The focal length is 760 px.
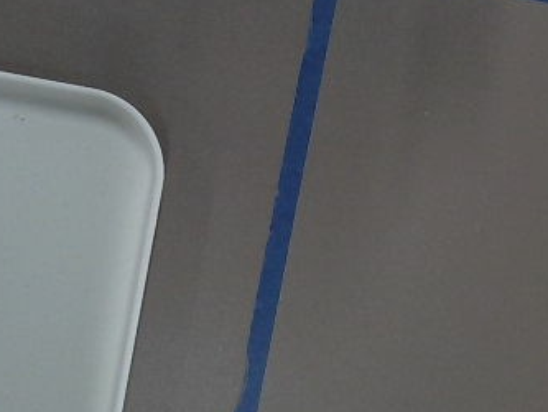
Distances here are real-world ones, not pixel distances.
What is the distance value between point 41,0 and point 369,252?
18.1 centimetres

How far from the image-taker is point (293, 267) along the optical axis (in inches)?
13.41

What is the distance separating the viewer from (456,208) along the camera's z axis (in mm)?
345

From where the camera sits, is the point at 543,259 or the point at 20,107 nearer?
the point at 20,107

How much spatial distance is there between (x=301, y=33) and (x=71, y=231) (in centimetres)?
13.3

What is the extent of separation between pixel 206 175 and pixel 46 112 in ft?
0.242

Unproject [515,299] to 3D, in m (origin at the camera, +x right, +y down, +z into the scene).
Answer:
(0.110, 0.042, 0.351)

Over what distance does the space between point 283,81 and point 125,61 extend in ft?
0.228

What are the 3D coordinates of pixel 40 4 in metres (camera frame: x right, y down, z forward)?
(-0.101, -0.087, 0.322)

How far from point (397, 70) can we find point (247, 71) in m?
0.066

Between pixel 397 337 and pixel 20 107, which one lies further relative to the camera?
pixel 397 337

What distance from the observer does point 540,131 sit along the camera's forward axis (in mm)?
346

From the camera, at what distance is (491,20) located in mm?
340

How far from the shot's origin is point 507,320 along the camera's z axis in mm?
351

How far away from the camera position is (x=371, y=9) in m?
0.335

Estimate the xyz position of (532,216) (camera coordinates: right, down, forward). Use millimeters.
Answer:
(116, 5, 349)

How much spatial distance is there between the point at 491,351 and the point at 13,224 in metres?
0.221

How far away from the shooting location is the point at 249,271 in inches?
13.34

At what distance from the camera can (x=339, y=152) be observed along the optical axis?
0.338 meters

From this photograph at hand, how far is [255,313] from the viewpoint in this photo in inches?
13.41
